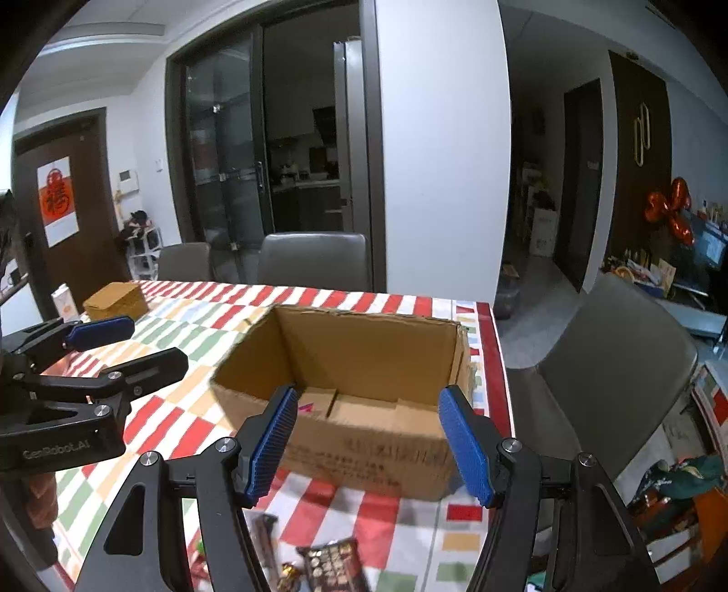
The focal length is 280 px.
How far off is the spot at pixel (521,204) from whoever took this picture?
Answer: 319.9cm
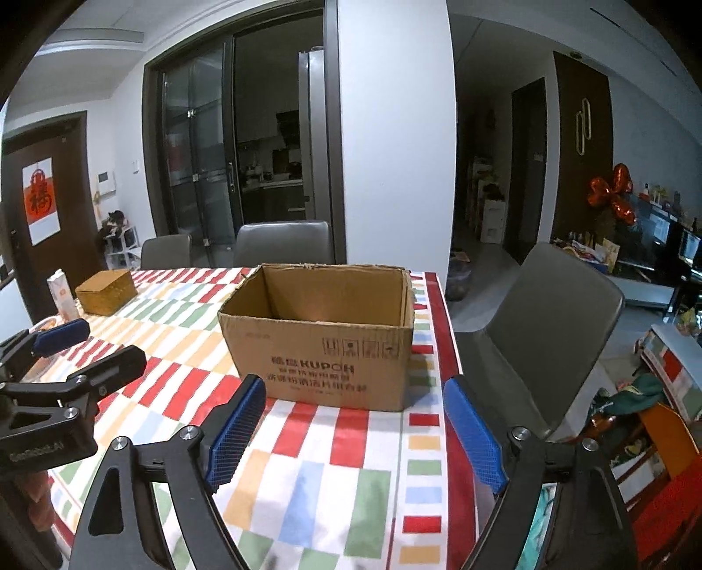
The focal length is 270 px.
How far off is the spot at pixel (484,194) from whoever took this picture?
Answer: 316.3cm
